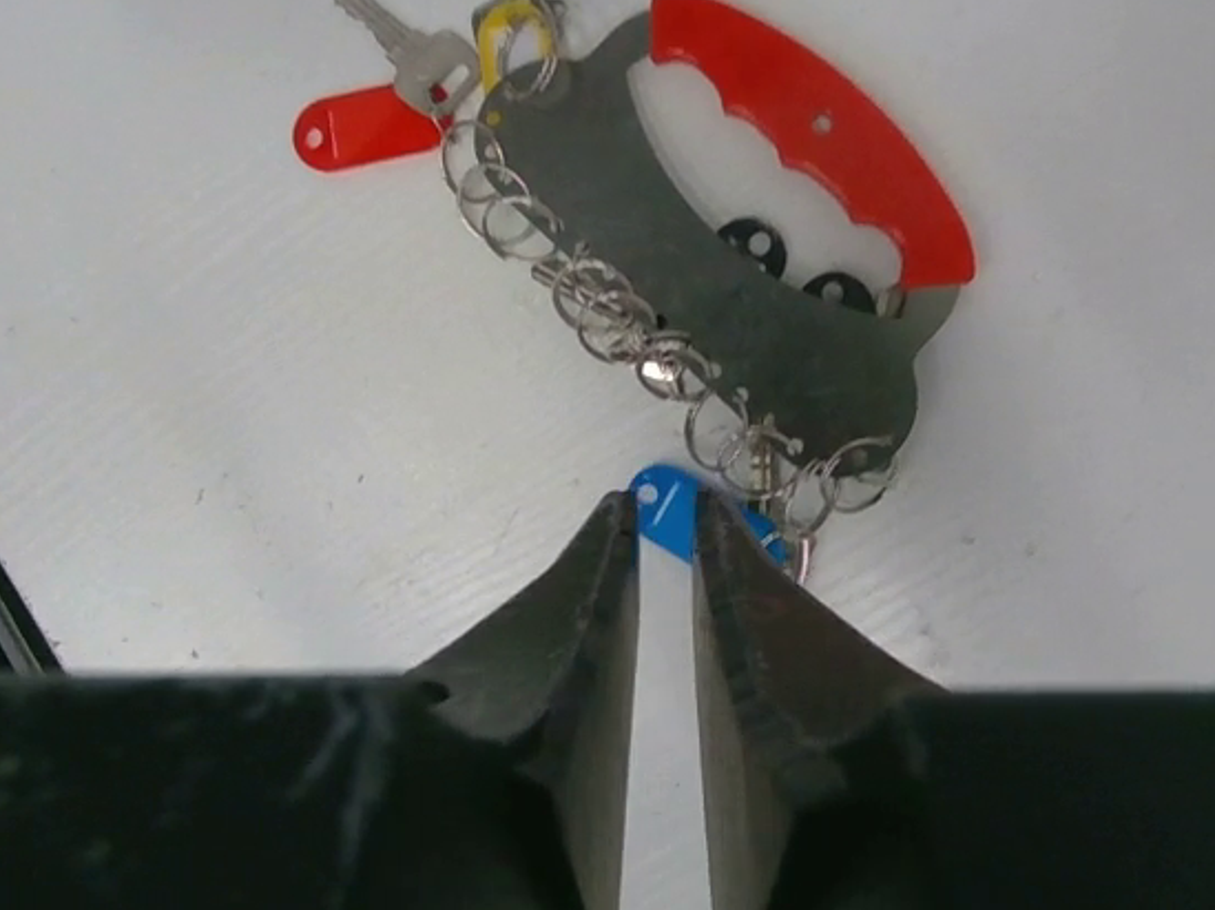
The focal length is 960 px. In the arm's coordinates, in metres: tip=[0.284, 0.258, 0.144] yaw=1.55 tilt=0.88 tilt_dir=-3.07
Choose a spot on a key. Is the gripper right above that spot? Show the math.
Key: pixel (432, 56)
Where the gripper would land: (719, 457)
Offset right in the image: about -0.083 m
Offset up in the image: about 0.118 m
Image right, in the arm's axes = (cos(yaw), sin(yaw)) = (cos(1.55), sin(1.55)) = (0.021, 1.000)
Image up, in the arm's axes = (-sin(yaw), cos(yaw)) = (-1.000, 0.021)
Move = offset right * image right + offset up * image up = -0.083 * (0.021, 1.000) + 0.118 * (-1.000, 0.021) = (-0.120, -0.081) m
Goal = tip + move = (0.284, 0.258) + (-0.120, -0.081) = (0.164, 0.177) m
Length of the move = sqrt((-0.120)^2 + (-0.081)^2) = 0.145 m
Lined up (within 0.02 m)? 0.145 >= 0.02, so no
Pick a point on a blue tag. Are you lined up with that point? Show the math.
Blue tag: pixel (667, 488)
Where the gripper would land: (719, 457)
Offset right in the image: about -0.015 m
Offset up in the image: about -0.008 m
Image right, in the arm's axes = (cos(yaw), sin(yaw)) = (cos(1.55), sin(1.55)) = (0.021, 1.000)
Image up, in the arm's axes = (-sin(yaw), cos(yaw)) = (-1.000, 0.021)
Move = offset right * image right + offset up * image up = -0.015 * (0.021, 1.000) + (-0.008) * (-1.000, 0.021) = (0.008, -0.015) m
Goal = tip + move = (0.284, 0.258) + (0.008, -0.015) = (0.292, 0.243) m
Length of the move = sqrt(0.008^2 + (-0.015)^2) = 0.017 m
Lined up (within 0.02 m)? 0.017 < 0.02, so yes
